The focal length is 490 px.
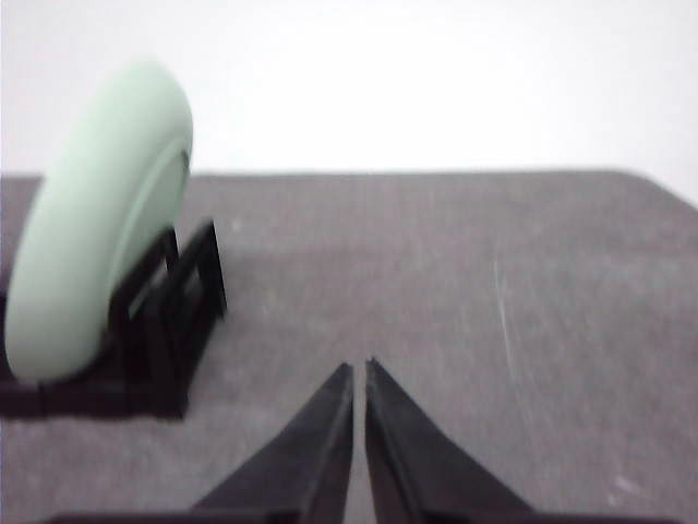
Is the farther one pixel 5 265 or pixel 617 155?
pixel 617 155

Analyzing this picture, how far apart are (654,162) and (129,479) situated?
0.761 m

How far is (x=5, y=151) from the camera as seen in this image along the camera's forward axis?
695 millimetres

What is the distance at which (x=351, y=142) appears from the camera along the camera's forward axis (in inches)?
27.56

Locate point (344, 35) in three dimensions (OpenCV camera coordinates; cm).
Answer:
(-1.8, -28.7, 63.2)

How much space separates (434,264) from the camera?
1.552ft

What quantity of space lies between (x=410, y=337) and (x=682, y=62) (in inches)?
22.75

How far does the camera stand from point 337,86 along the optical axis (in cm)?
66.2

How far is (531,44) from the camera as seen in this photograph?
641mm

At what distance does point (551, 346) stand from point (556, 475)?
116mm

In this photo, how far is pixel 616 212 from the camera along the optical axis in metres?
0.591

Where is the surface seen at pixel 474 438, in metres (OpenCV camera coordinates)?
(0.067, 0.103, 0.287)

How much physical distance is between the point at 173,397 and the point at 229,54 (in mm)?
495

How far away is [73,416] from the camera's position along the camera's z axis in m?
0.300

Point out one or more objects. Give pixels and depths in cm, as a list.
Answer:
- pale green plate (98, 218): 23.0 cm

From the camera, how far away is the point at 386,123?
0.687m

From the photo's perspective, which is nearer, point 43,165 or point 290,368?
point 290,368

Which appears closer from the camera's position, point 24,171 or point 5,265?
point 5,265
